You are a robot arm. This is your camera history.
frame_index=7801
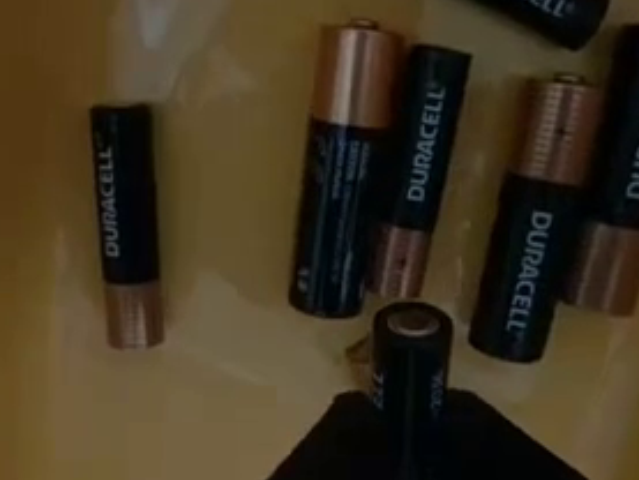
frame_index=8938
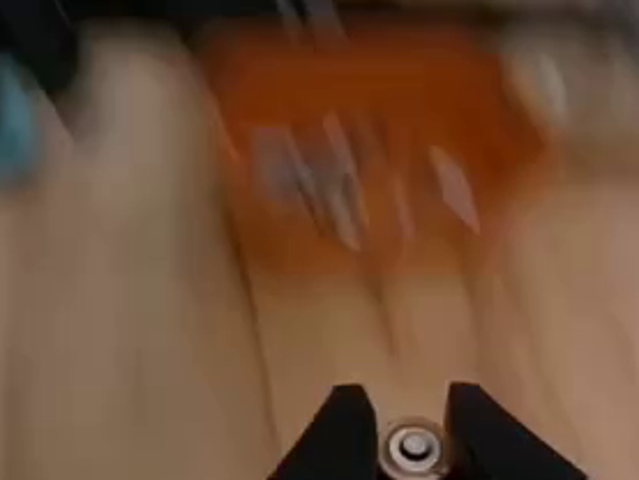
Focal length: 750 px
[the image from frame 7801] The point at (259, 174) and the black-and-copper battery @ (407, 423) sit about 5.9 cm from each other.
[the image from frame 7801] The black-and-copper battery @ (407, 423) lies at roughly 9.7 cm from the camera.
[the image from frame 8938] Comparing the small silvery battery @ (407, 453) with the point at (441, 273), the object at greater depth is the point at (441, 273).
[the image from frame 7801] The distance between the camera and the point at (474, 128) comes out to 13.4 cm.
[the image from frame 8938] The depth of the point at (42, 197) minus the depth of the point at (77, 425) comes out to 10.4 cm.
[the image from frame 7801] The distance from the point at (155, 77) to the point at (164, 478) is 8.1 cm.
